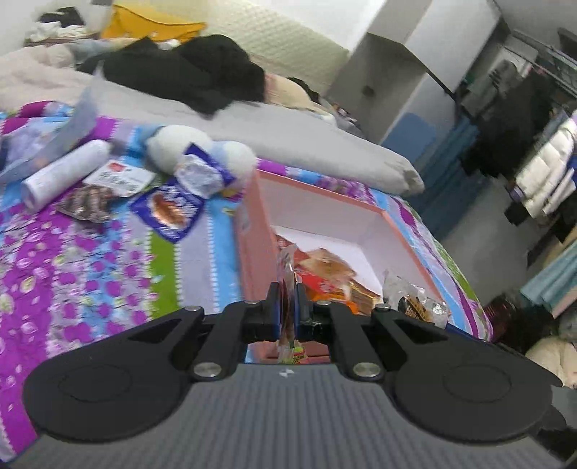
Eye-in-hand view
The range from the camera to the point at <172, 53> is 675 millimeters.
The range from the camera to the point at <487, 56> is 1562 millimeters.
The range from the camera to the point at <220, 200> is 546 millimeters.
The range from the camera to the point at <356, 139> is 1156 millimeters.
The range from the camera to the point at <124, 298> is 300 millimeters.
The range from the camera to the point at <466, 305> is 717 millimeters.
